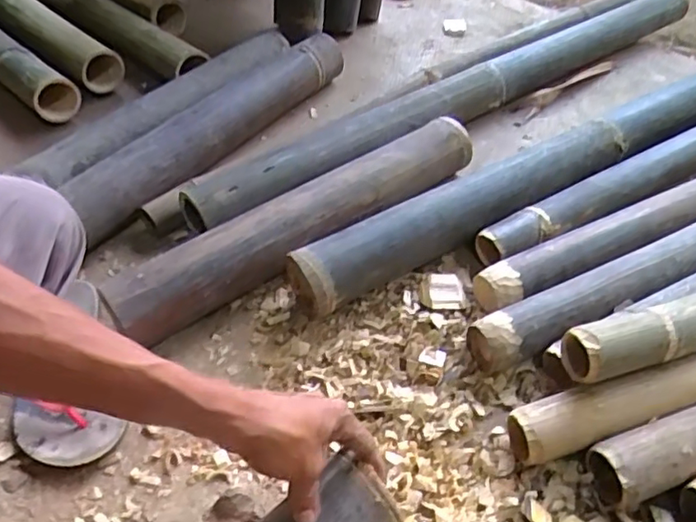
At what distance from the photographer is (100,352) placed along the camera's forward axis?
0.348 meters

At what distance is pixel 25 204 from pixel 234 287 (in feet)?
0.844

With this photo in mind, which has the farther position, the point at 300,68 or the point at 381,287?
the point at 300,68

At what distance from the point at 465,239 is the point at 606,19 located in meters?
0.490

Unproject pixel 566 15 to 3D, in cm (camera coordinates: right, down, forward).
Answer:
(34.4, -38.9, 91.3)

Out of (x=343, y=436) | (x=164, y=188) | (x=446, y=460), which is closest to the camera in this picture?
(x=343, y=436)

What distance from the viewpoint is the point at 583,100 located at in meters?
0.896

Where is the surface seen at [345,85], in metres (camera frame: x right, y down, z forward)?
(-0.003, -0.299, 1.021)

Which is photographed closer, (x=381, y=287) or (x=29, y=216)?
(x=29, y=216)

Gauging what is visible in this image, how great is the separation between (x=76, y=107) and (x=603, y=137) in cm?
78.1

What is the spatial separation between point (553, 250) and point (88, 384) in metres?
0.496

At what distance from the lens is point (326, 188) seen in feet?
2.402

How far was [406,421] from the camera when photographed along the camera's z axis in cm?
58.0

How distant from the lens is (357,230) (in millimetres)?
673

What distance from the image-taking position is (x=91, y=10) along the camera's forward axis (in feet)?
3.634

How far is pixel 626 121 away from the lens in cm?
76.0

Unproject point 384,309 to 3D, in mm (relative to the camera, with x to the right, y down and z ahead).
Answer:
(41, 55, 677)

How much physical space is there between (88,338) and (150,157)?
470 millimetres

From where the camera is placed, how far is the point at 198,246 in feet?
2.226

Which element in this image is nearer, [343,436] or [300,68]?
[343,436]

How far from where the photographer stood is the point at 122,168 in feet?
2.508

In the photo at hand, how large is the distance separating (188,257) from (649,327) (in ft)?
1.554

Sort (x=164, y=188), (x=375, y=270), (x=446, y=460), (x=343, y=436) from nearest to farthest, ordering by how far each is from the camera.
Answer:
1. (x=343, y=436)
2. (x=446, y=460)
3. (x=375, y=270)
4. (x=164, y=188)
